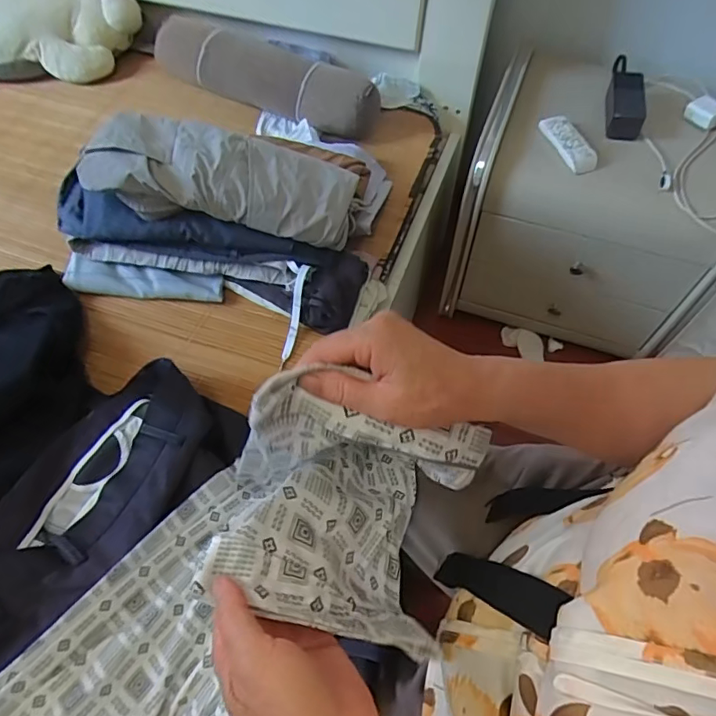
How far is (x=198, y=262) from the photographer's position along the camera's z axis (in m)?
0.783

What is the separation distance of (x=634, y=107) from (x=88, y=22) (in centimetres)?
113.2

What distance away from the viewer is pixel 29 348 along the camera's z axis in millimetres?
677

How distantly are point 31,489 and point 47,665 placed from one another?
177 mm

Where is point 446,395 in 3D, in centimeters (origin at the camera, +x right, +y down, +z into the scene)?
(5.4, 2.3, 31.5)

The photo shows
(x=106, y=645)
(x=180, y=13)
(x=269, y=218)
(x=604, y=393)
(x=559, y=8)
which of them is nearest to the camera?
(x=604, y=393)

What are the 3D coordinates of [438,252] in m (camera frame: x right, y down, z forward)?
(0.192, -0.252, 1.246)

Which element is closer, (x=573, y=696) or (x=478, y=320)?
(x=573, y=696)

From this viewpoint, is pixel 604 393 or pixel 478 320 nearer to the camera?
pixel 604 393

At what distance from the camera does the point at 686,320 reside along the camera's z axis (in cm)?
103.4

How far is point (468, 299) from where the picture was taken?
1.168m

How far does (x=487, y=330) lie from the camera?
1.302m

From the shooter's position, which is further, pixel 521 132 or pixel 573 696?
pixel 521 132

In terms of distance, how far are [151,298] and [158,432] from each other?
287 mm

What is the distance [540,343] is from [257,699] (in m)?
1.090

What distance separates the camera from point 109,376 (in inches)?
28.83

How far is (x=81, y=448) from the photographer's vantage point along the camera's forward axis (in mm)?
597

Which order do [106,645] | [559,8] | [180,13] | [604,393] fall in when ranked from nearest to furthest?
[604,393] → [106,645] → [559,8] → [180,13]

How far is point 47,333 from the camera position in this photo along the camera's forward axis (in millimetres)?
698

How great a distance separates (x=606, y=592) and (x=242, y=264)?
65.5cm

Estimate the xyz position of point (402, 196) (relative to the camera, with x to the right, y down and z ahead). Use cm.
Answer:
(7.9, -28.8, 92.5)

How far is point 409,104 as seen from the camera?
3.539 ft
